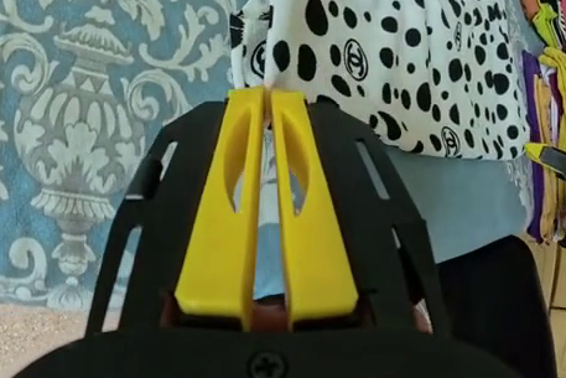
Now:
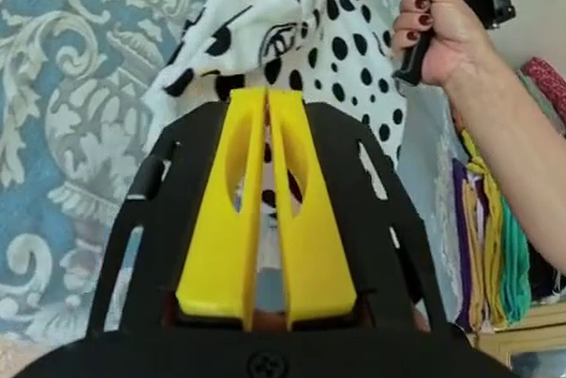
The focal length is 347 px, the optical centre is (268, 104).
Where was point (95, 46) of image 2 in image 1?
[45, 55]
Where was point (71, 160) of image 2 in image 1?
[43, 169]
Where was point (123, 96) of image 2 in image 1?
[81, 94]
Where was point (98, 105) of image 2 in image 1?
[58, 111]
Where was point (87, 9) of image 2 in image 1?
[28, 22]
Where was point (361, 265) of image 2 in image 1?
on the gripper
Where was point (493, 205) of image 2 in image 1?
out of view
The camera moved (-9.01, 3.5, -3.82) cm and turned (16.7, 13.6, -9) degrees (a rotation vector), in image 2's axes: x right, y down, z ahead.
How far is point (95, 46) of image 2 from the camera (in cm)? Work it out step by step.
Same point in image 1: (45, 55)
Lens distortion: too large to triangulate
Depth by eye ≈ 22.3 cm
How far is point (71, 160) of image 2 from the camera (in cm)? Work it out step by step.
Same point in image 1: (43, 169)
Lens distortion: too large to triangulate
Depth by eye ≈ 18.6 cm
